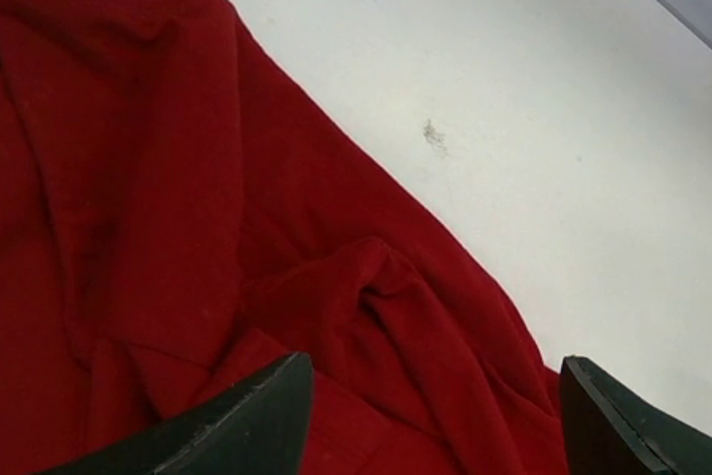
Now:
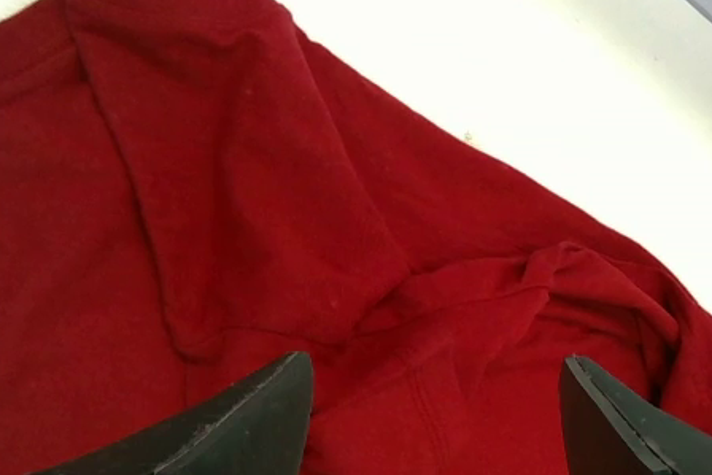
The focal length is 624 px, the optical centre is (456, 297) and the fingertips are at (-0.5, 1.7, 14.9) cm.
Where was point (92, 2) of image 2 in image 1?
out of view
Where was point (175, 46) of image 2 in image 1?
[94, 34]
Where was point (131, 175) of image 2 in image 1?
[39, 166]
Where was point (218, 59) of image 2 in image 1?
[140, 49]
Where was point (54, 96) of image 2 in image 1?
out of view
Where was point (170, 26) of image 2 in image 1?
[90, 12]
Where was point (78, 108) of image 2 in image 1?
out of view
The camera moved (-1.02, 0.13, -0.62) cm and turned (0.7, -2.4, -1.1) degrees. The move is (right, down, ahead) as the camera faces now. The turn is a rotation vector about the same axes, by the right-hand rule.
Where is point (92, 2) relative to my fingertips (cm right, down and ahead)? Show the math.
In image 1: out of view, so can't triangulate
Estimated depth ≈ 23.9 cm
Right of the camera ≈ -14.1 cm
Down from the camera ≈ -11.5 cm
Offset = (right, down, depth) − fingertips = (-14.1, -11.5, 23.9) − (-0.5, 1.7, 14.9) = (-13.6, -13.2, 9.0) cm
Would closing now pinch that exact spot? no
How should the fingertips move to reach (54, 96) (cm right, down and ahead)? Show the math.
In image 1: out of view, so can't triangulate
Estimated depth ≈ 23.8 cm
Right of the camera ≈ -15.6 cm
Down from the camera ≈ -7.8 cm
Offset = (right, down, depth) − fingertips = (-15.6, -7.8, 23.8) − (-0.5, 1.7, 14.9) = (-15.1, -9.5, 8.9) cm
Would closing now pinch that exact spot? no
